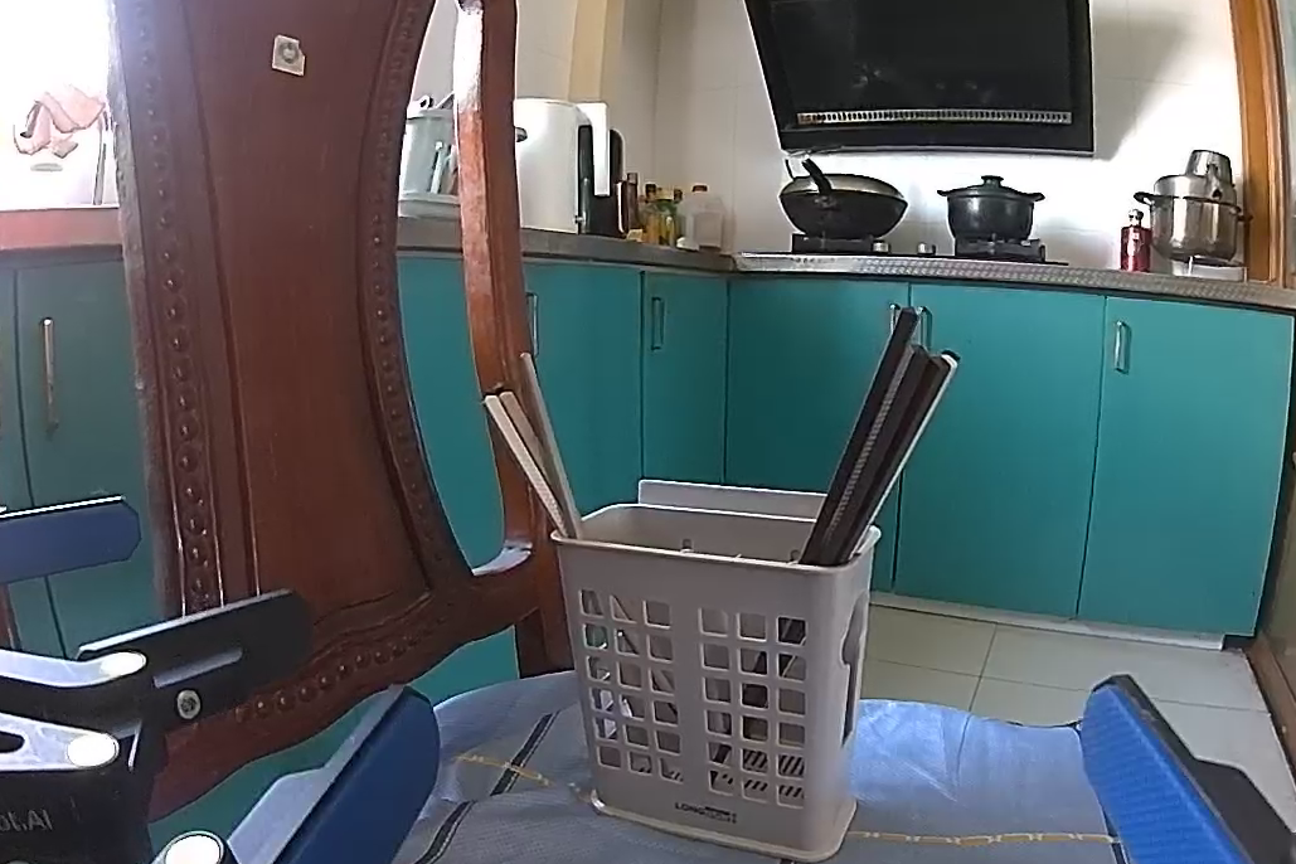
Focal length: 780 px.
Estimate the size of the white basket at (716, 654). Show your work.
Real span ≈ 18.2 cm
Opposite edges: (690, 835), (720, 487)
Span in pixels = √((720 - 690)² + (835 - 487)²) = 349 px
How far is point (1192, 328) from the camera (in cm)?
139.5
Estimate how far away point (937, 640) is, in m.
1.606
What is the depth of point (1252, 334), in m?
1.343
